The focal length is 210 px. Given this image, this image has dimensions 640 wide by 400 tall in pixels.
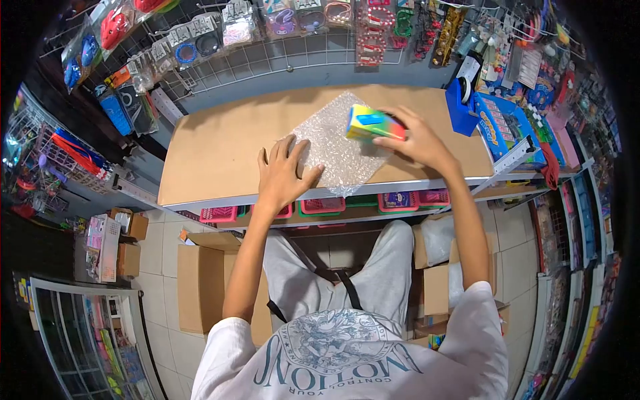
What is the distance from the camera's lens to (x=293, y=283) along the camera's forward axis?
567 mm

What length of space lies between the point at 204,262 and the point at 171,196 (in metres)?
0.550

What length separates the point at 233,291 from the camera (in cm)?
33.2

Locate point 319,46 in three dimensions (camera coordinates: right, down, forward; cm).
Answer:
(1.5, -37.7, 38.8)

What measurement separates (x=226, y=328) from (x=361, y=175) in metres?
0.382

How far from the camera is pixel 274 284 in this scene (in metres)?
0.580

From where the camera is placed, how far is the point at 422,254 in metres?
0.733

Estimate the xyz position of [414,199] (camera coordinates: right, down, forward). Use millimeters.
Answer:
(326, -13, 604)

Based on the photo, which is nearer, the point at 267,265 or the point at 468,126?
the point at 468,126

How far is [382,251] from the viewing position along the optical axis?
2.045 ft

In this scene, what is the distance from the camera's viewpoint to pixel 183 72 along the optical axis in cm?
38.9

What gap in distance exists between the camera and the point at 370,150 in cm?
41.1

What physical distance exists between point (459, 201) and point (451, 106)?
0.332 m

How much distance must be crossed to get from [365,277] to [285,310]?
0.841 feet

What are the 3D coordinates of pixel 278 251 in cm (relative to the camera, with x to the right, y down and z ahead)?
(-11.3, 15.7, 65.0)

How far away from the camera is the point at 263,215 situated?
360 millimetres

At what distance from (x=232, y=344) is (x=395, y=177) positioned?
42.7 cm

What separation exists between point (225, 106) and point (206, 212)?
351 millimetres

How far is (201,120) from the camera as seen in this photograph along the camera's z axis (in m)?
0.495
